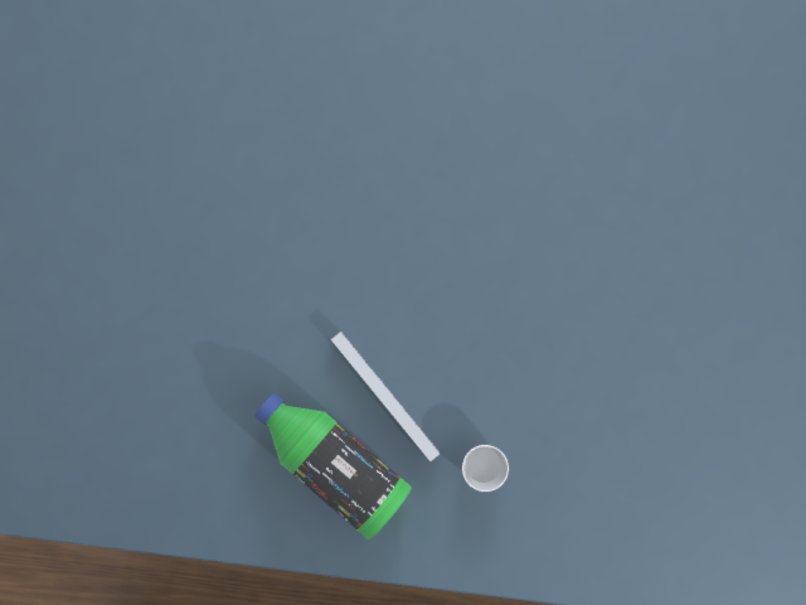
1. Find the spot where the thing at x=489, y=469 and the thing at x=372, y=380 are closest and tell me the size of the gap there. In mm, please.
25
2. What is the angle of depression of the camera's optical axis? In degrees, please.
88
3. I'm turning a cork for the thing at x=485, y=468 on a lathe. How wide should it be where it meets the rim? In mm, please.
43
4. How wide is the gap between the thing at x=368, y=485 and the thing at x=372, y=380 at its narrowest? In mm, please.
31
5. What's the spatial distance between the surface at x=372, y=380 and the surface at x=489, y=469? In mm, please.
149
